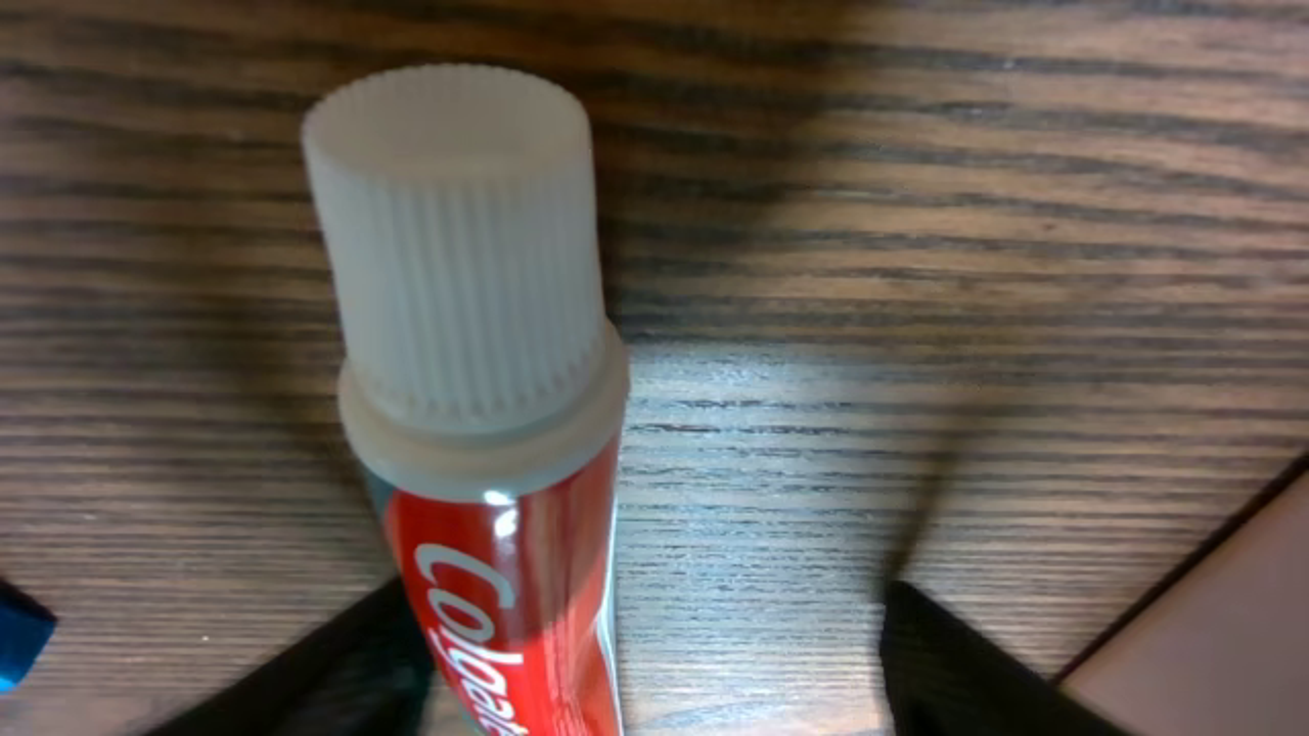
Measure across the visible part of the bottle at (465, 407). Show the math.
Physical size ≈ 2.1 cm
Endpoints: (345, 424), (627, 385)
Size in the image = √((627 - 345)² + (424 - 385)²) = 285 px
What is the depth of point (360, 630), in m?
0.073
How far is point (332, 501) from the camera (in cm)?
8.3
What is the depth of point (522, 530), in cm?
5.1
